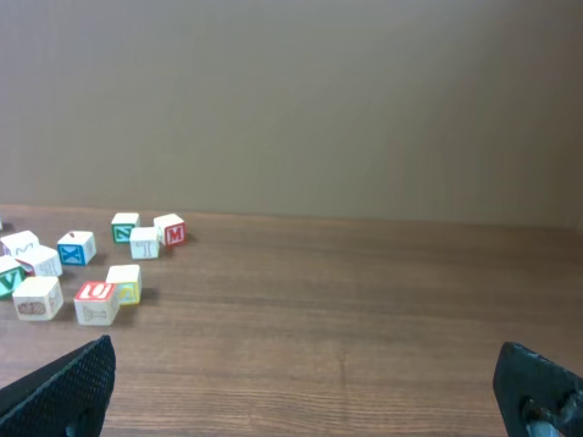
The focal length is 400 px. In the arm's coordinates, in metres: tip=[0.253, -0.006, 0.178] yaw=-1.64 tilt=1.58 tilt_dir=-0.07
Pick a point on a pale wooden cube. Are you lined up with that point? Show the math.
Pale wooden cube: pixel (38, 300)
Going straight down, the gripper lands: below the picture
Gap right in the picture ≈ -0.240 m
Gap up in the picture ≈ 0.230 m
Picture right, in the arm's axes = (cos(yaw), sin(yaw)) = (cos(-1.64), sin(-1.64)) = (-0.069, -0.998)
Picture up, in the arm's axes = (-sin(yaw), cos(yaw)) = (0.998, -0.069)
Move = gap right × picture right + gap up × picture up = -0.240 × (-0.069, -0.998) + 0.230 × (0.998, -0.069) = (0.246, 0.224) m
Goal = tip + move = (0.253, -0.006) + (0.246, 0.224) = (0.499, 0.218) m
Length of the move = √(0.246² + 0.224²) = 0.333 m
Lined up (within 0.02 m)? 0.333 ≥ 0.02, so no
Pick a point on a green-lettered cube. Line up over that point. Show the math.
Green-lettered cube: pixel (0, 272)
Going straight down, the gripper lands: below the picture
Gap right in the picture ≈ -0.298 m
Gap up in the picture ≈ 0.263 m
Picture right, in the arm's axes = (cos(yaw), sin(yaw)) = (cos(-1.64), sin(-1.64)) = (-0.069, -0.998)
Picture up, in the arm's axes = (-sin(yaw), cos(yaw)) = (0.998, -0.069)
Move = gap right × picture right + gap up × picture up = -0.298 × (-0.069, -0.998) + 0.263 × (0.998, -0.069) = (0.283, 0.279) m
Goal = tip + move = (0.253, -0.006) + (0.283, 0.279) = (0.536, 0.273) m
Length of the move = √(0.283² + 0.279²) = 0.397 m
Lined up already (within 0.02 m)? 0.397 ≥ 0.02, so no
